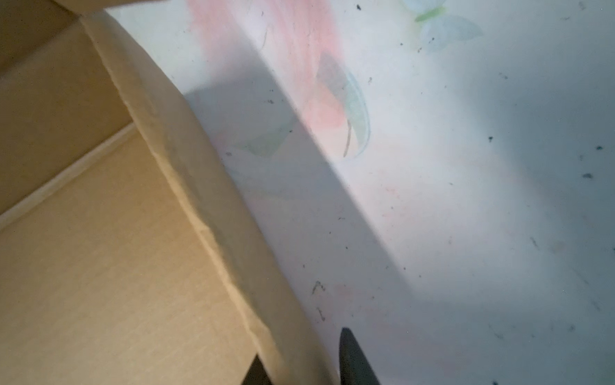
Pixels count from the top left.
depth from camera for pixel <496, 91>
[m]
0.128m

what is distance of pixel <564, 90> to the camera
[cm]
12.6cm

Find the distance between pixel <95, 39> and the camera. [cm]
7.4cm

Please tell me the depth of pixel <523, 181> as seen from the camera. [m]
0.120m

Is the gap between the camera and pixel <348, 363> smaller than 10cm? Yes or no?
yes

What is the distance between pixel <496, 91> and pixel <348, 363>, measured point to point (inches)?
5.6in

